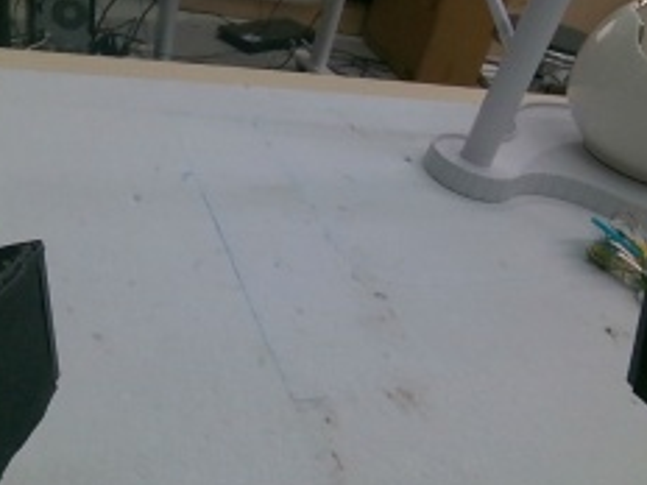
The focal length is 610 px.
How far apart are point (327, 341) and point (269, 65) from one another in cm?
209.0

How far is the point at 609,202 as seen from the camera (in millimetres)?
392

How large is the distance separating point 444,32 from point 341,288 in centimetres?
220.3

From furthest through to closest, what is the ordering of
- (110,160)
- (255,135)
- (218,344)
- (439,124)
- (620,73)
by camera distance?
(439,124)
(620,73)
(255,135)
(110,160)
(218,344)

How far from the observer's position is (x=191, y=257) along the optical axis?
25.5cm

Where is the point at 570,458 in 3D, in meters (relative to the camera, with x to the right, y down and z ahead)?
(0.088, 0.078, 0.224)

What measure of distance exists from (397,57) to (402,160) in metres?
2.221

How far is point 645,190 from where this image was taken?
40.9 cm

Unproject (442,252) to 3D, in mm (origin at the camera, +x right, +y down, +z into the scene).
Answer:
(59, 5, 311)

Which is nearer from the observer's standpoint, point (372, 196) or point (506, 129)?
point (372, 196)

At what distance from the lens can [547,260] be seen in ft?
1.092

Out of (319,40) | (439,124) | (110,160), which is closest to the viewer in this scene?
(110,160)

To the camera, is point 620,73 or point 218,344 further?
point 620,73

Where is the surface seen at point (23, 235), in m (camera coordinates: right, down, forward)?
(-0.122, -0.003, 0.238)

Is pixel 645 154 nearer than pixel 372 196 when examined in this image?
No

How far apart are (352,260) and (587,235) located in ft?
0.541

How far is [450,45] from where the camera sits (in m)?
2.312

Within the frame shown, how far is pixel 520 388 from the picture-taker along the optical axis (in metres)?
0.246

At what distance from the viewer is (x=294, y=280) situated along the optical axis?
0.859 feet

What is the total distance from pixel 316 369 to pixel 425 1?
2.297 metres

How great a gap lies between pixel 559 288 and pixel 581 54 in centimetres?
19.1

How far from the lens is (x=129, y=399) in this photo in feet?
0.629

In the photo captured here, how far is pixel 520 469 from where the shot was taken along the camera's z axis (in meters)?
0.214
